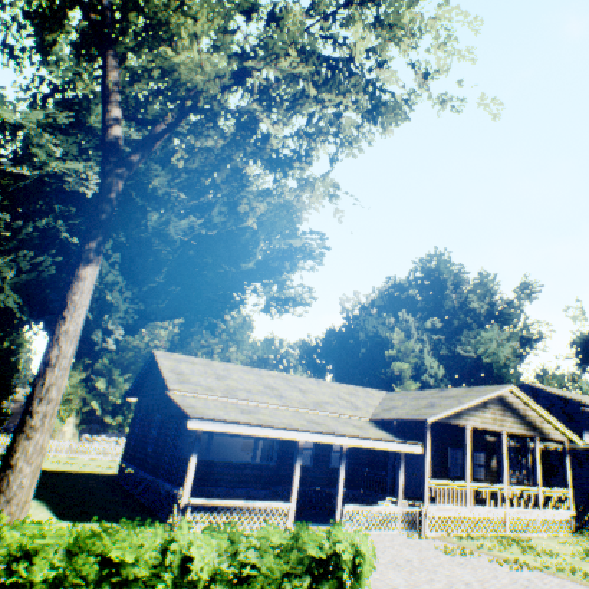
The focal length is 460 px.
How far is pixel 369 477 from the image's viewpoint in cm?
2479

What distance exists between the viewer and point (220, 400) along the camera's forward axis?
21.2 m

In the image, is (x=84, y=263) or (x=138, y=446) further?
(x=138, y=446)

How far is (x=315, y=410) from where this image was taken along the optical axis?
22.8 metres

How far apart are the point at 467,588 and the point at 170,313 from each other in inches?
1796

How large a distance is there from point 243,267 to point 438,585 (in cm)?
4254

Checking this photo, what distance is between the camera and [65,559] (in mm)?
6038

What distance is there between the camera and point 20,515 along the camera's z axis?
9141 millimetres

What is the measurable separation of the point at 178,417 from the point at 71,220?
2636 cm

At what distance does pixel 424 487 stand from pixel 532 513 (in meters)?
7.05

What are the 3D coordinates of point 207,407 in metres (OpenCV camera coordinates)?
(-3.21, 4.24, 19.04)

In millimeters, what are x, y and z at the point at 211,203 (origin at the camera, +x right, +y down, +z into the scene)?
(-8432, -9820, 49084)

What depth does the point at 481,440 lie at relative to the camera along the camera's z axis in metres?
28.7

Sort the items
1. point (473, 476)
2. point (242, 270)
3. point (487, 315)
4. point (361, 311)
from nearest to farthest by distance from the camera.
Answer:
point (473, 476) < point (242, 270) < point (487, 315) < point (361, 311)

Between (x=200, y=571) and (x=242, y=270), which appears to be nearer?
(x=200, y=571)

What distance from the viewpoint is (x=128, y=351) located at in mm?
77966

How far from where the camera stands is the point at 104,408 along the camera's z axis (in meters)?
74.7

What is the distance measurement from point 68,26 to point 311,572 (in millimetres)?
20518

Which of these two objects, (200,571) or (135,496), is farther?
(135,496)

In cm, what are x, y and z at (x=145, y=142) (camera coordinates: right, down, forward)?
(-369, -388, 1181)

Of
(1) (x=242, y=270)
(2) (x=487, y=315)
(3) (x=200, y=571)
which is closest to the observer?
(3) (x=200, y=571)

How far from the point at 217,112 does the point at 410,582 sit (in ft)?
41.7

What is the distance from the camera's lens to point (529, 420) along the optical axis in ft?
78.6
